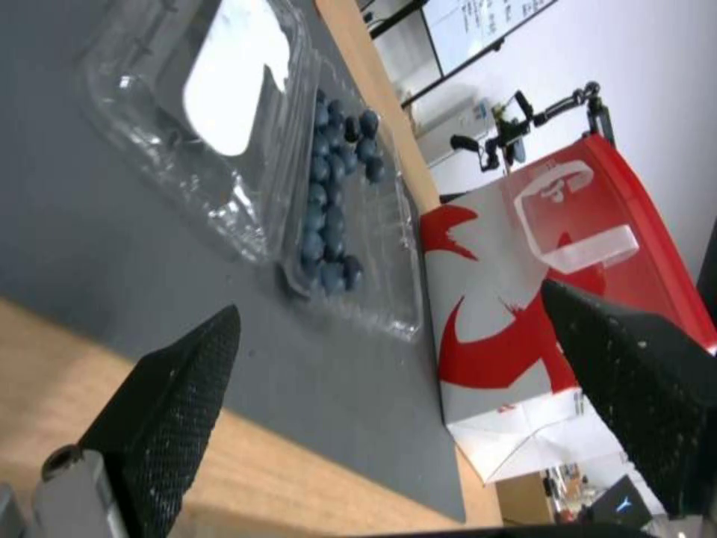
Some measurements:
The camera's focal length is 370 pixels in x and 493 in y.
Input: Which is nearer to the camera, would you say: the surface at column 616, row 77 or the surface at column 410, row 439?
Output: The surface at column 410, row 439.
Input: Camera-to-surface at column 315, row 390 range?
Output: ~23cm.
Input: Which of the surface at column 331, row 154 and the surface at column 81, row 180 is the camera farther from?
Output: The surface at column 331, row 154.
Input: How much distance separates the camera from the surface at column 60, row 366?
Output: ~11cm.
